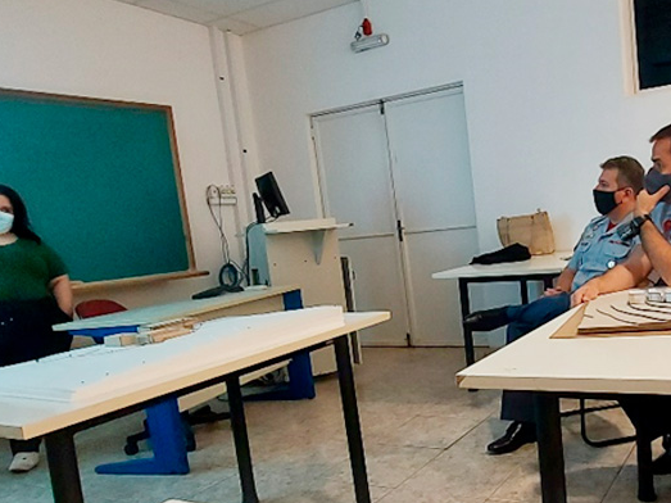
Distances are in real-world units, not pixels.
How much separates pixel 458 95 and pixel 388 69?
612 millimetres

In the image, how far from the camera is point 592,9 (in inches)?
155

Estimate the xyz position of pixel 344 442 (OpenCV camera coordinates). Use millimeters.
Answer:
(52, 912, 2936)

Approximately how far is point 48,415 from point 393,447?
1.78 m

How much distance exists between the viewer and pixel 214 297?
3.94 m

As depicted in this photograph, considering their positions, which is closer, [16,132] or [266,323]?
[266,323]

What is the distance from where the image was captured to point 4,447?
383 centimetres

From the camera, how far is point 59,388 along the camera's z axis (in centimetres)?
141

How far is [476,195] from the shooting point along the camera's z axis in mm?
4557

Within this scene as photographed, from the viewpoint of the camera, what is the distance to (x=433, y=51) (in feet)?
15.4

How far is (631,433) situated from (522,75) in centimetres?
270

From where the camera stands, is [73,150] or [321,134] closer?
[73,150]

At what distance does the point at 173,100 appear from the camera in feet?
17.0

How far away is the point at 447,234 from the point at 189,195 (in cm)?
203

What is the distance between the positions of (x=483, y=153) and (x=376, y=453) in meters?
2.57

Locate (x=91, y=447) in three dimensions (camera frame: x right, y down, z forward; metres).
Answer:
(-1.30, 1.08, 3.62)

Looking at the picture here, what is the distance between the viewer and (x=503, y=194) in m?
4.42

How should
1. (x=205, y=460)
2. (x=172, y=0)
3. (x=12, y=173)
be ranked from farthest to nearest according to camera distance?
1. (x=172, y=0)
2. (x=12, y=173)
3. (x=205, y=460)

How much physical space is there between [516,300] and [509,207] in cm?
71

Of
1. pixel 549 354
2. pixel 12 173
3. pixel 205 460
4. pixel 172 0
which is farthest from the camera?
pixel 172 0

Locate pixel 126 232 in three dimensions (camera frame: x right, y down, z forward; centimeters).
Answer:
(-138, -11, 462)

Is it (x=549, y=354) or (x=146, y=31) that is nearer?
(x=549, y=354)

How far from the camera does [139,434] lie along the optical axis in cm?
350
